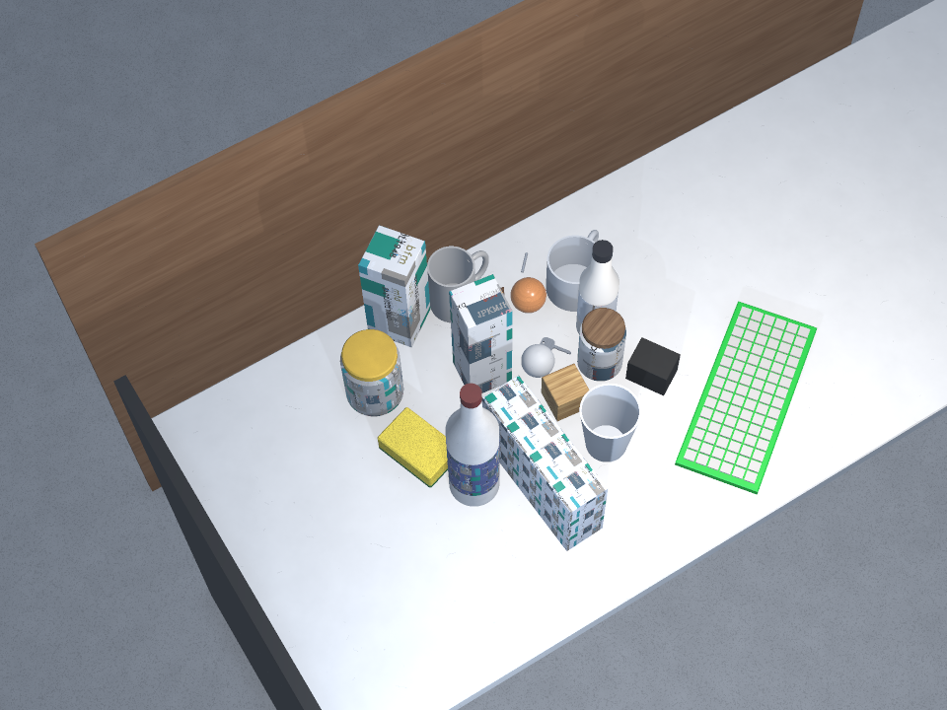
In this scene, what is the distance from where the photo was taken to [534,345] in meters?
2.539

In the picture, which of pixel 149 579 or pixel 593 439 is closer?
pixel 593 439

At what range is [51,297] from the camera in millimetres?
3560

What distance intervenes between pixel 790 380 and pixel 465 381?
0.500m

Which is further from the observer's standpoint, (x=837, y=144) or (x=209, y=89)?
(x=209, y=89)

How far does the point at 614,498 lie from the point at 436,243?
2.893ft

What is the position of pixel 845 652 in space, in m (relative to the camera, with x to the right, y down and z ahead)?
(0.712, 0.569, 3.161)

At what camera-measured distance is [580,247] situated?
2.607 m

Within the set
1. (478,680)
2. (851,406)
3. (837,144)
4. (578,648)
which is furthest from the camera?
(578,648)

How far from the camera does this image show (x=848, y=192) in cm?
271.6

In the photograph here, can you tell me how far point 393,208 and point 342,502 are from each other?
71.7 centimetres

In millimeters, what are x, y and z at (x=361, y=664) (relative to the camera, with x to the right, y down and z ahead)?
(-160, 441, 2354)

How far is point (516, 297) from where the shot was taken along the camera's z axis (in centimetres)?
258.1

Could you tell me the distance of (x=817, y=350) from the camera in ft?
8.462

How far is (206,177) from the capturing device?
8.575 feet

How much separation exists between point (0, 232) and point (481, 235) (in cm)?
112.6

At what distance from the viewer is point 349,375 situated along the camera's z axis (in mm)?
2444
